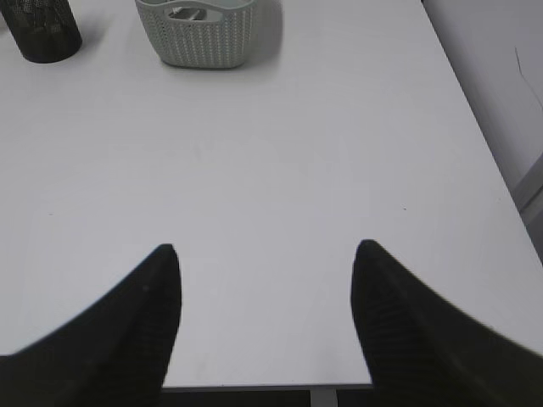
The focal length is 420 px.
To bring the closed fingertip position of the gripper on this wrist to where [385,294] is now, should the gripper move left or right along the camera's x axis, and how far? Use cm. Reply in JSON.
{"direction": "right", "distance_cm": 2.6}

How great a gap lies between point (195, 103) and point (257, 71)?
3.66 inches

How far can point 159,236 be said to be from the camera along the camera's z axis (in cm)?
37.6

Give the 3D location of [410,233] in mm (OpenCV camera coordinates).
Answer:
(126, 42, 384)

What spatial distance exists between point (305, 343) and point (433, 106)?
31.7 centimetres

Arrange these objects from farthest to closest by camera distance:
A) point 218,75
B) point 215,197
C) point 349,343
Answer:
point 218,75, point 215,197, point 349,343

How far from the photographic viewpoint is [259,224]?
0.386 metres

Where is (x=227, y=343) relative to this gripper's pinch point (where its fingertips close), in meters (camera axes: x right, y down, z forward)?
(-0.034, 0.094, 0.200)

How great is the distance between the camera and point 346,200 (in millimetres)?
405

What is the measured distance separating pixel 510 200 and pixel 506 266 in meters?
0.076

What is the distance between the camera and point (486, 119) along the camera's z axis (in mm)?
503

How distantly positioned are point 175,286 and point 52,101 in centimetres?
45.6

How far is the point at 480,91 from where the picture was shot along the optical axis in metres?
0.521

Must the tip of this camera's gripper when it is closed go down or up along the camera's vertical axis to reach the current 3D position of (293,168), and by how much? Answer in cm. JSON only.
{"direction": "up", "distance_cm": 4.6}

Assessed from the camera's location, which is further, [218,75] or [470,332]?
[218,75]

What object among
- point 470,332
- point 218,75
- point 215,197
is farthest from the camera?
point 218,75

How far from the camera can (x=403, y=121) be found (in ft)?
1.548

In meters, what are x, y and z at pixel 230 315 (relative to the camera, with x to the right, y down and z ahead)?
(-0.034, 0.102, 0.334)

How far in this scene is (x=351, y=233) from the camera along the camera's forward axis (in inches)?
15.03

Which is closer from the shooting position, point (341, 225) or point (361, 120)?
point (341, 225)

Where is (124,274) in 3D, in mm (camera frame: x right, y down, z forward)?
(-126, 73, 355)

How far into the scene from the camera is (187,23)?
18.34 inches

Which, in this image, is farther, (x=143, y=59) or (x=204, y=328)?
(x=143, y=59)

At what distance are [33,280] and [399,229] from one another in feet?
1.053

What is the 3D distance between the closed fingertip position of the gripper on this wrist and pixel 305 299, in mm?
233

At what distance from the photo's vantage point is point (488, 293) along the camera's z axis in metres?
0.350

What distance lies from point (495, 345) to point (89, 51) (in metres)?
0.583
